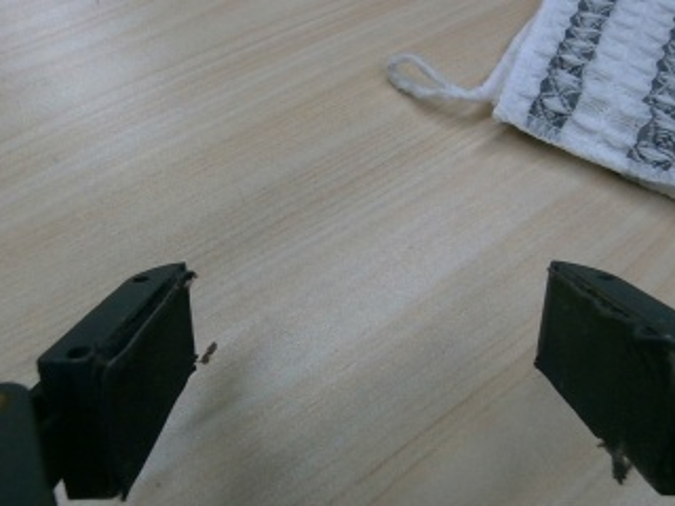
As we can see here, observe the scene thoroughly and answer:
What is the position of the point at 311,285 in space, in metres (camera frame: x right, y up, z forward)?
(-0.007, -0.008, 0.118)

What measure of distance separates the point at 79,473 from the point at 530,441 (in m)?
0.088

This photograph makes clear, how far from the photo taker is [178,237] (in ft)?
0.405

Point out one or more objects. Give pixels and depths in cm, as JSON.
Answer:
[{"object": "cloth", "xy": [663, 95], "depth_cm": 15.6}]

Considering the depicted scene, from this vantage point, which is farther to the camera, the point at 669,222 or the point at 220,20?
the point at 220,20

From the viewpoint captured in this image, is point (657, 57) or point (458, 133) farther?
point (657, 57)

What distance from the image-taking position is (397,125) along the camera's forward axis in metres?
0.146

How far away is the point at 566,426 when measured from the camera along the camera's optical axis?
0.337 feet

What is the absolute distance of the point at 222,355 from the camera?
108 mm

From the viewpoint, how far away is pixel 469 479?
97 mm

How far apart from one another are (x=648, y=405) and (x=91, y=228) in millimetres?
130

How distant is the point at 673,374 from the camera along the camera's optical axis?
6.4cm

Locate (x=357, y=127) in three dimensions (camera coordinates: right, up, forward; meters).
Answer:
(0.006, 0.040, 0.145)

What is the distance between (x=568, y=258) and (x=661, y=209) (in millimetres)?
35

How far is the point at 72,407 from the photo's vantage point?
0.203 feet

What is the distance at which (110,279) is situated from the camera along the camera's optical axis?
0.383ft

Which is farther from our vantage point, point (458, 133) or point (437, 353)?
point (458, 133)

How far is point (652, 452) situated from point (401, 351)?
0.053 m
